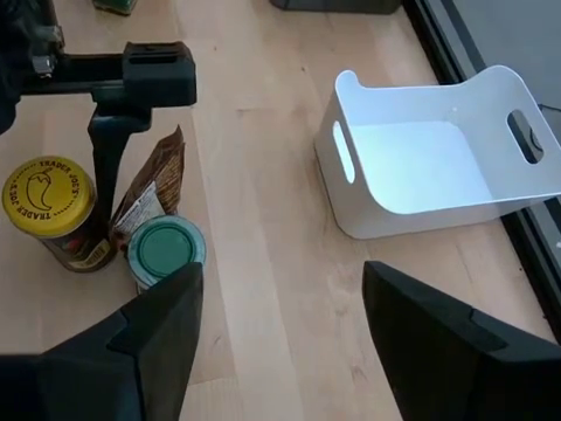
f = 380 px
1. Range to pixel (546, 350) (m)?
0.065 m
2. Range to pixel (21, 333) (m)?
0.265 m
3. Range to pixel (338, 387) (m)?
0.308 m
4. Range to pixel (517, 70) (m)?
1.881 m
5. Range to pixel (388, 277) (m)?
0.094 m
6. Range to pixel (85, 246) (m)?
0.244 m
